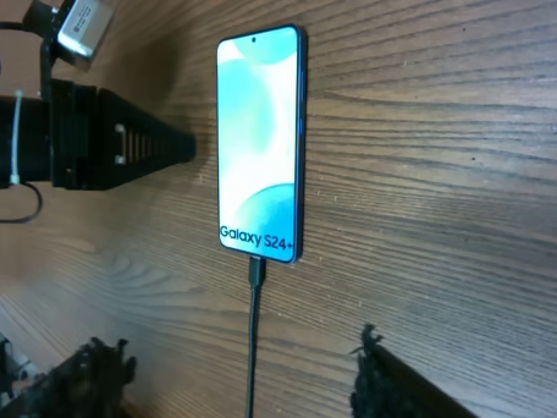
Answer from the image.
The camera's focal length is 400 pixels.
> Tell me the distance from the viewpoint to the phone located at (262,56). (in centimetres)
~26.6 centimetres.
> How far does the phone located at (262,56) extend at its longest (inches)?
~6.1 inches.
